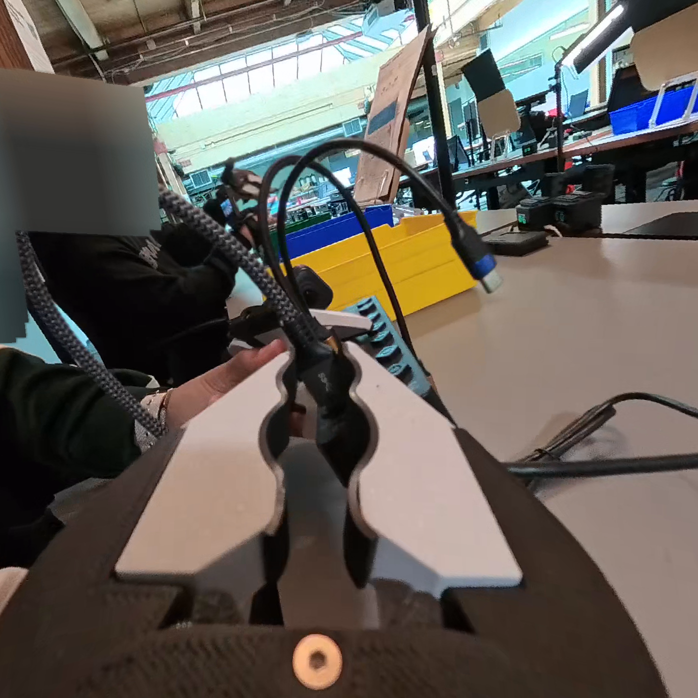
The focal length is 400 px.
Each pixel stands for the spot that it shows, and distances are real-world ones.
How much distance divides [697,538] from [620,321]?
10.07 inches

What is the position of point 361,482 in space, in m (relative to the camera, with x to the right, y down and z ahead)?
(0.002, 0.027, 0.078)

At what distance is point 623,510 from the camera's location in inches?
8.41

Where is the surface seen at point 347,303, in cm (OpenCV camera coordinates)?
(-0.6, -5.5, 53.5)

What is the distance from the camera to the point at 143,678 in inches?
1.69

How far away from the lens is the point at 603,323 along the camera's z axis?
1.339 ft

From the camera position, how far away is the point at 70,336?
133 mm

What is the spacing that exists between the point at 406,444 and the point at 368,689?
0.049 meters

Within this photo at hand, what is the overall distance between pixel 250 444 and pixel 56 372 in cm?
37.3

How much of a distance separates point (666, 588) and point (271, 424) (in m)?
0.191

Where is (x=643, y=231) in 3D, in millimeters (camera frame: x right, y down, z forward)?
(413, -160, 625)

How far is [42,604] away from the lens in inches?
2.07

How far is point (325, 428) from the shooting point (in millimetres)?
142

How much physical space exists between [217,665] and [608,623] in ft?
0.178

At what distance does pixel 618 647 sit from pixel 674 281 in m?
0.503

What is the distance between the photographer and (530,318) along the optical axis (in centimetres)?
46.5

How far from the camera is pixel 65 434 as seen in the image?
1.068 feet

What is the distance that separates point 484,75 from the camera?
258.5 cm
